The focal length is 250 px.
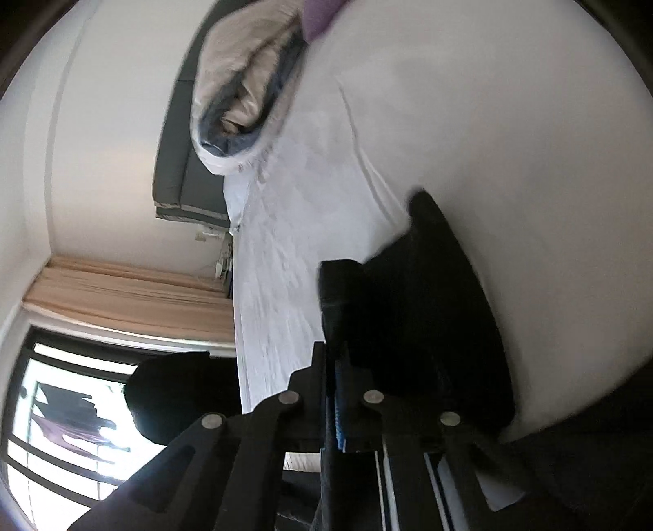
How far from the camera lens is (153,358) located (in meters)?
1.149

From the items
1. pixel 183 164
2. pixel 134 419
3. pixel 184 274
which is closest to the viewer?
pixel 134 419

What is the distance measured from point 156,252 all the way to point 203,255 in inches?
17.27

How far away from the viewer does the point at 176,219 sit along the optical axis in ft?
5.371

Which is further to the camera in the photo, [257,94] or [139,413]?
[139,413]

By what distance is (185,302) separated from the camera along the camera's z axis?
173.2cm

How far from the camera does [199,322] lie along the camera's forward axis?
1.669m

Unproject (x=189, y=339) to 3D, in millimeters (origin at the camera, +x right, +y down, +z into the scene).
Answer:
(-955, 434, 1537)

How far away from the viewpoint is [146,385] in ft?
3.300

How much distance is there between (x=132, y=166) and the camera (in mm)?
1336

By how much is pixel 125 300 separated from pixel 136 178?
3.015ft

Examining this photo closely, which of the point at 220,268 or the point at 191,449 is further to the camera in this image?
the point at 220,268

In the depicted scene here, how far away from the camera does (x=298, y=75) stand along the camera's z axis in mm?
586

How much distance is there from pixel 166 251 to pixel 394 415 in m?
2.246

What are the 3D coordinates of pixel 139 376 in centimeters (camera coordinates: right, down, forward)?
(-102.6, 54.7, 102.1)

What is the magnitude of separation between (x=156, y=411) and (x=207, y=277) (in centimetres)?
130.3

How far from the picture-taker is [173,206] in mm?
1574
